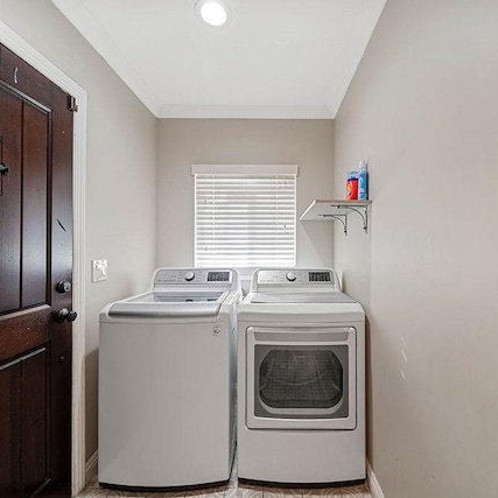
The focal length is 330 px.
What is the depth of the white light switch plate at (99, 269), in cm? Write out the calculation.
Edge pixels: (99, 259), (99, 282)
True size: about 12.8 cm
Apparent size = 282 - 259 = 23 px
Depth = focal length * true size / apparent size = 330 * 12.8 / 23 = 183.7 cm
